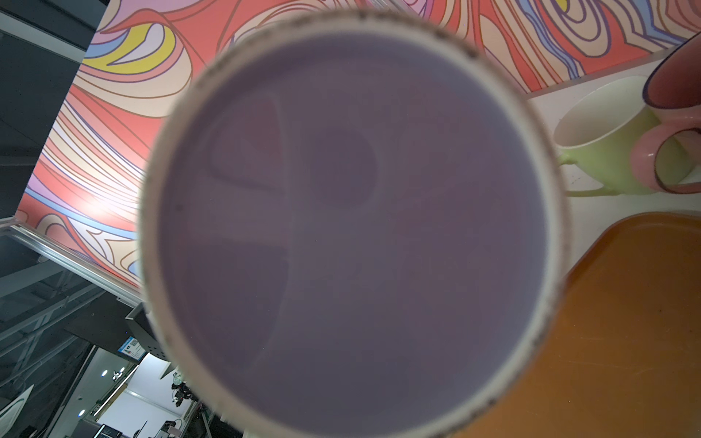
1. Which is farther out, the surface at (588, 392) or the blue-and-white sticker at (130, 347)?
the blue-and-white sticker at (130, 347)
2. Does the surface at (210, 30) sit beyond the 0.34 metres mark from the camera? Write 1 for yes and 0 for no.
1
